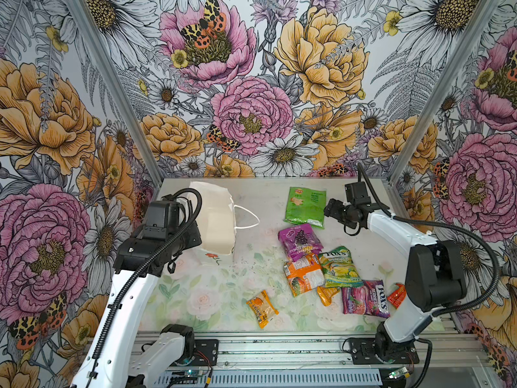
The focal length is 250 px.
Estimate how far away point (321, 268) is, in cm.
90.7
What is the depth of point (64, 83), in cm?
67.9
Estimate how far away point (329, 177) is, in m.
1.287
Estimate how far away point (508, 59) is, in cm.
68.4
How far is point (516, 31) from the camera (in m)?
0.664
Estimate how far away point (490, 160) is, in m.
0.744
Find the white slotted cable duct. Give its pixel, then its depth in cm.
(356, 379), 71.9 cm
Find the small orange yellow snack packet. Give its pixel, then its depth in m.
(261, 306), 0.831 m
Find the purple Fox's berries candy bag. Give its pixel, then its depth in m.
(370, 298), 0.830 m
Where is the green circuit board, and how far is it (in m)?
(403, 371), 0.725 m
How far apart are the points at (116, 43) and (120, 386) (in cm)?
94.2
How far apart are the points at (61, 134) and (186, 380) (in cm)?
78.7
